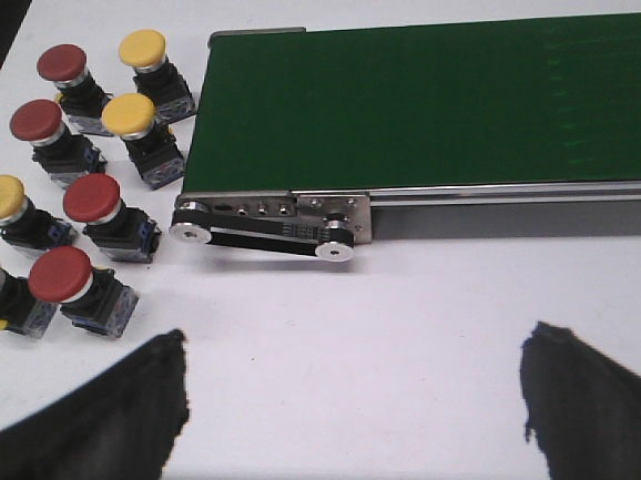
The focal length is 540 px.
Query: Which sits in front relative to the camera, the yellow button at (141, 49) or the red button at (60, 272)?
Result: The red button
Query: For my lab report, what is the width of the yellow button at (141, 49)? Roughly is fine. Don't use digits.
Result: Thirty-six millimetres
